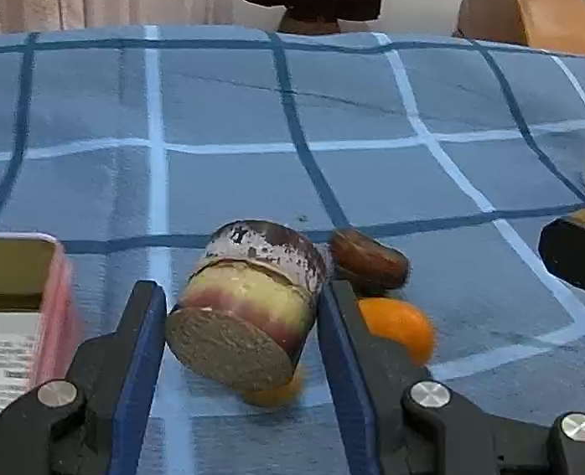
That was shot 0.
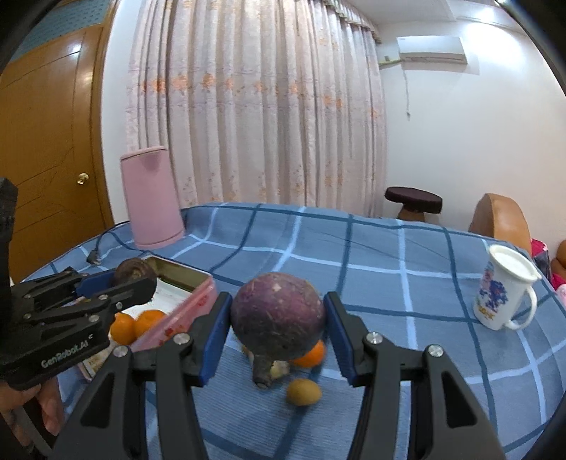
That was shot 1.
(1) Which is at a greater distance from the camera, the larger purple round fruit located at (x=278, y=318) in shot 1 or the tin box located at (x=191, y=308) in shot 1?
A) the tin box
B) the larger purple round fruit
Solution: A) the tin box
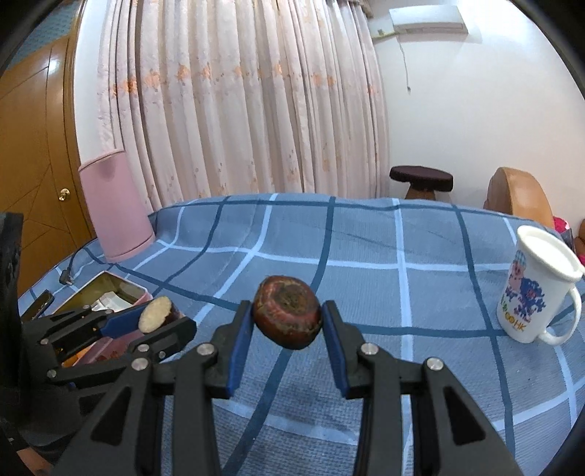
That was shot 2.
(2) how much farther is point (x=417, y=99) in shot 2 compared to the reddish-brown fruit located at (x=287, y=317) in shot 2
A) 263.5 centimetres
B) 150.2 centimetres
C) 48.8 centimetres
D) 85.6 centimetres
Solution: B) 150.2 centimetres
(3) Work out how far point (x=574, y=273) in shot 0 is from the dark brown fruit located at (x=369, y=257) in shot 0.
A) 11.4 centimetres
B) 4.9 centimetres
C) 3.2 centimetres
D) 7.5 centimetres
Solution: A) 11.4 centimetres
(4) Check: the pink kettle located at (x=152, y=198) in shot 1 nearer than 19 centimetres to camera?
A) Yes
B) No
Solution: B) No
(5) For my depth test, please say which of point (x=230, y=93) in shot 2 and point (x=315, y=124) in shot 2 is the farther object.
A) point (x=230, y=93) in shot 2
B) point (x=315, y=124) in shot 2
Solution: B) point (x=315, y=124) in shot 2
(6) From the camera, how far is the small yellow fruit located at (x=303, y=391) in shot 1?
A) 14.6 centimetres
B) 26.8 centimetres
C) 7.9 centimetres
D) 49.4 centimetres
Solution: A) 14.6 centimetres
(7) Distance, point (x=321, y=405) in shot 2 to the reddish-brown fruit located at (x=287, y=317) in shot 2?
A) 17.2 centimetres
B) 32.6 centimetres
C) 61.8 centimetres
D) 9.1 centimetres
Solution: D) 9.1 centimetres
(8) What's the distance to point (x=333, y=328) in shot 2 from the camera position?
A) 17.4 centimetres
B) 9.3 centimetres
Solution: B) 9.3 centimetres
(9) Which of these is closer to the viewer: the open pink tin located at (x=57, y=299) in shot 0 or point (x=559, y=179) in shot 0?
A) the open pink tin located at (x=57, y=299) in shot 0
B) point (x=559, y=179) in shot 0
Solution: A) the open pink tin located at (x=57, y=299) in shot 0
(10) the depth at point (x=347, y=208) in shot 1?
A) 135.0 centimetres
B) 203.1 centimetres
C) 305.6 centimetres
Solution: B) 203.1 centimetres
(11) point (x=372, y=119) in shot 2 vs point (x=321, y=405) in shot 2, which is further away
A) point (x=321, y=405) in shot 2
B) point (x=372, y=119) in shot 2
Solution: B) point (x=372, y=119) in shot 2
